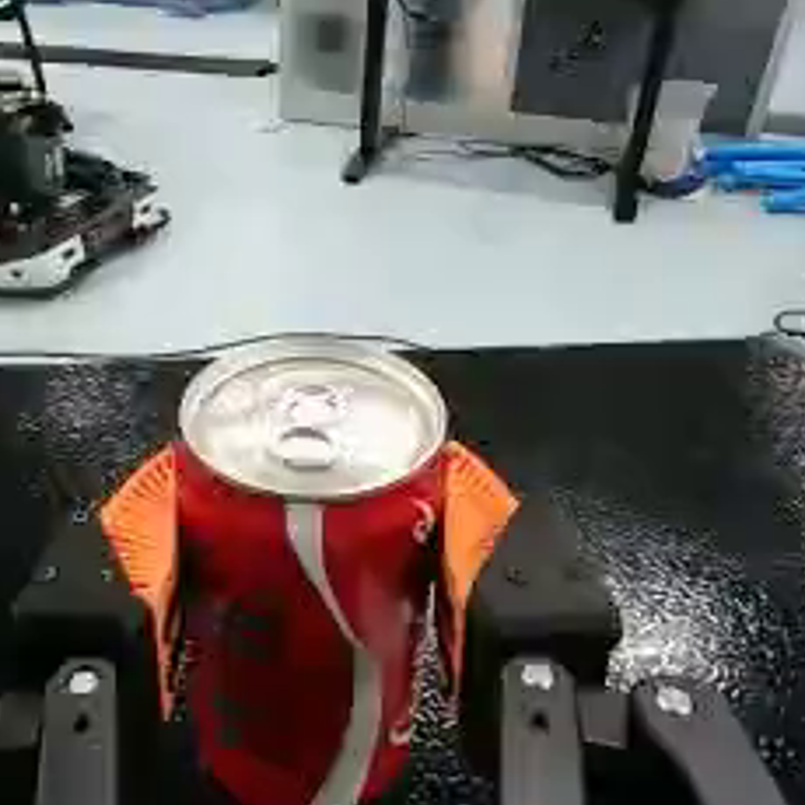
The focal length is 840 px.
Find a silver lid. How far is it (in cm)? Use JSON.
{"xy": [313, 425], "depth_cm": 16.4}
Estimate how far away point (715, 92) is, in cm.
285.2
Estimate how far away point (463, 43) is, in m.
2.922
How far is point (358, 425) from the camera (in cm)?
16.6
